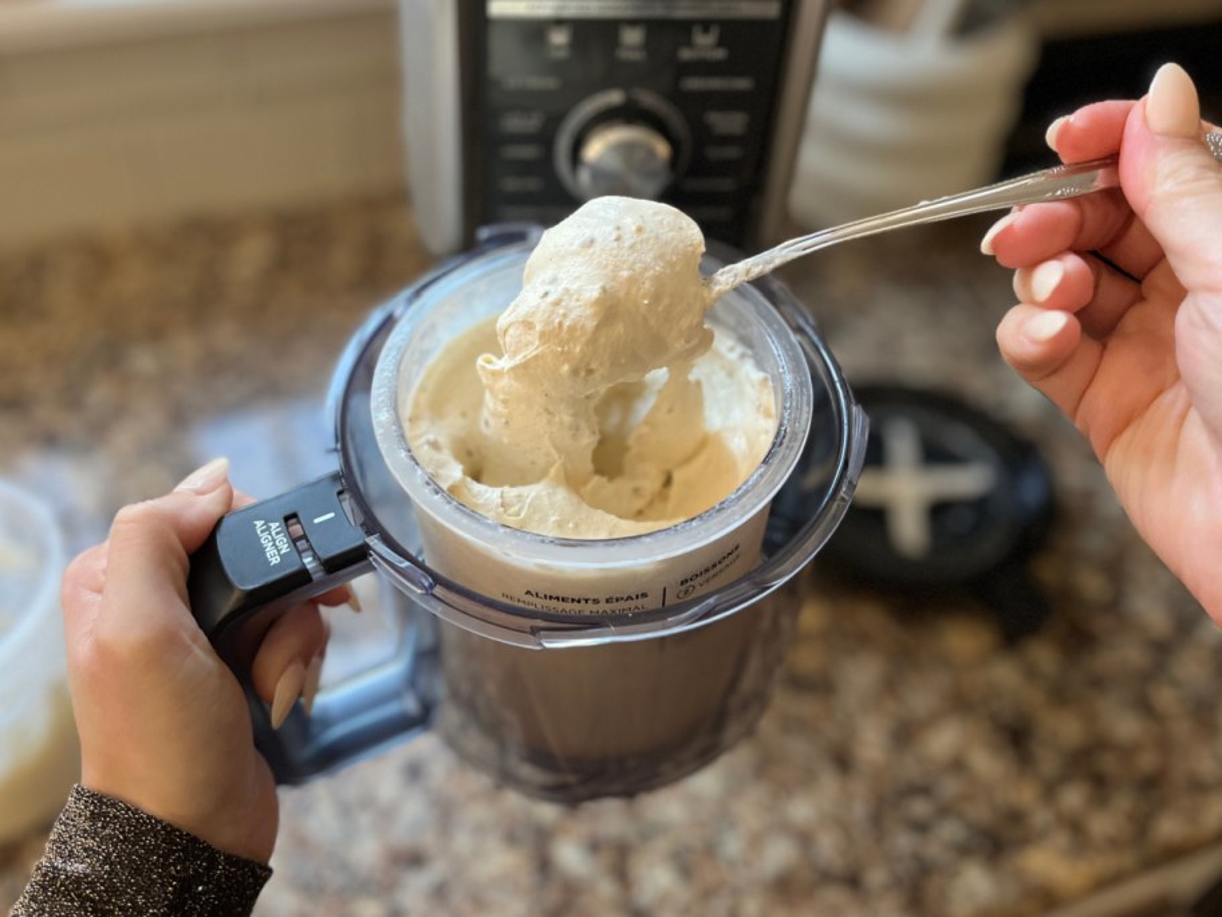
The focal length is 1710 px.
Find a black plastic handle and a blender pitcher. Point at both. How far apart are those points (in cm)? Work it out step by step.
Black plastic handle: pixel (272, 563), depth ≈ 41.4 cm
Blender pitcher: pixel (525, 597), depth ≈ 42.5 cm
Offset across the image ≈ 6.1 cm
Depth offset = 42.5 − 41.4 = 1.1 cm
Distance = √(offset across the image² + depth offset²) = √(6.1² + 1.1²) = 6.2 cm
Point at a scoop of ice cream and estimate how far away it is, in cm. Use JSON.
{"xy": [591, 334], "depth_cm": 40.7}
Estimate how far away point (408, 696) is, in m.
0.497
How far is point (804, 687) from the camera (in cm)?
59.6
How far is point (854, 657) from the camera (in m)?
0.603
